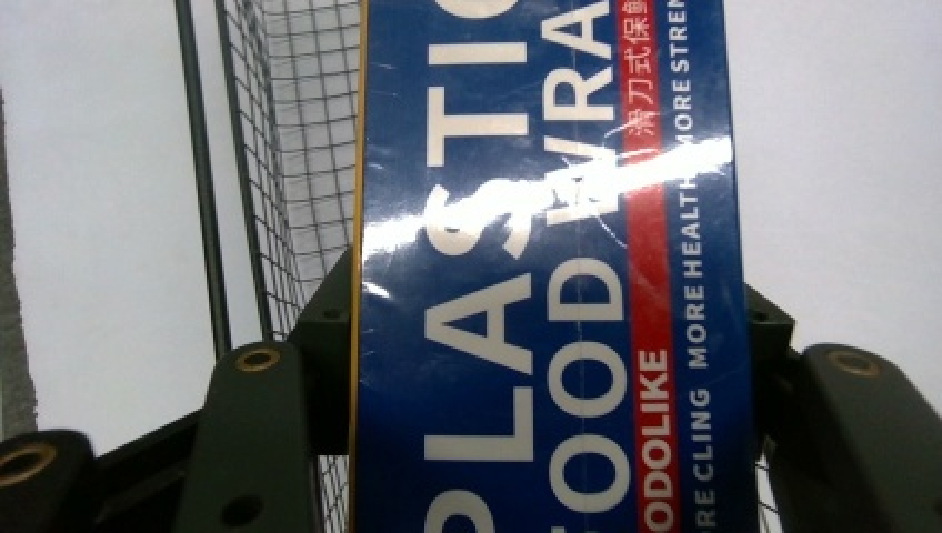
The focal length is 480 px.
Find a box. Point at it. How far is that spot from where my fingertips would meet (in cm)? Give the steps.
Where the fingertips would meet: pixel (514, 275), depth ≈ 11.2 cm
Box: pixel (545, 292), depth ≈ 7.3 cm
Ahead = object depth − fingertip depth = 7.3 − 11.2 = -3.9 cm
Right of the fingertips ≈ 0.1 cm
Down from the fingertips ≈ 0.2 cm
Total distance = √(ahead² + right² + down²) = √((-3.9)² + 0.1² + 0.2²) = 3.9 cm
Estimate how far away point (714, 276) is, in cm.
7.1
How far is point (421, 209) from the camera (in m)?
0.076
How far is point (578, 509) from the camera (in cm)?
6.8
